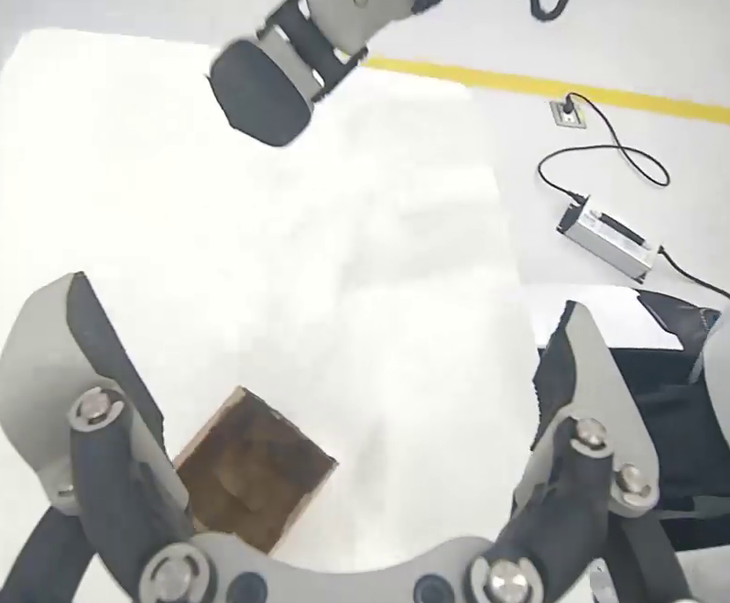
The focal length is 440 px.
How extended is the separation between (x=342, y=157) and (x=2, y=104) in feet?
1.25

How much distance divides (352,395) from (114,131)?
0.38m

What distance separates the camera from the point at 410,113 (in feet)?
1.86

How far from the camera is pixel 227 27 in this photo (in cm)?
145.9

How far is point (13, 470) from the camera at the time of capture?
30.7 cm

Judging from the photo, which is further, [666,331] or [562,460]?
[666,331]

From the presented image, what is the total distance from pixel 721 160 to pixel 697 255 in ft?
1.79

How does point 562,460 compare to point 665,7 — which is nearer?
point 562,460

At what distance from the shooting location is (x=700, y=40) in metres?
2.03

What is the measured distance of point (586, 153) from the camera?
152.3 cm

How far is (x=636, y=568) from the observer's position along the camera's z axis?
0.08 metres

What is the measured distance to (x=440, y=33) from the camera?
167.8 centimetres

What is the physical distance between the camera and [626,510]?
0.08 m

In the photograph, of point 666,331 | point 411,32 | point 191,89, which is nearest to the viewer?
point 191,89

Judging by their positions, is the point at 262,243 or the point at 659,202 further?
the point at 659,202

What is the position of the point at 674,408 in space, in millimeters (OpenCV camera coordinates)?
(508, 175, 728)

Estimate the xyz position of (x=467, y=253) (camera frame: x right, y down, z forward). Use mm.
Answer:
(113, -53, 486)

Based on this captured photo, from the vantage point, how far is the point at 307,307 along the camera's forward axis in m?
0.42

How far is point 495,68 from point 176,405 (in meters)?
1.74

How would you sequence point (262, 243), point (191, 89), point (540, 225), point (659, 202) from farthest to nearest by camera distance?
point (659, 202)
point (540, 225)
point (191, 89)
point (262, 243)

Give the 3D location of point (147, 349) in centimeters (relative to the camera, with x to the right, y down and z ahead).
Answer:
(-18.7, 4.1, 36.7)

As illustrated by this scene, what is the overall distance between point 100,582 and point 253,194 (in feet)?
1.17

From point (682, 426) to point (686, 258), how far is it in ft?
3.04
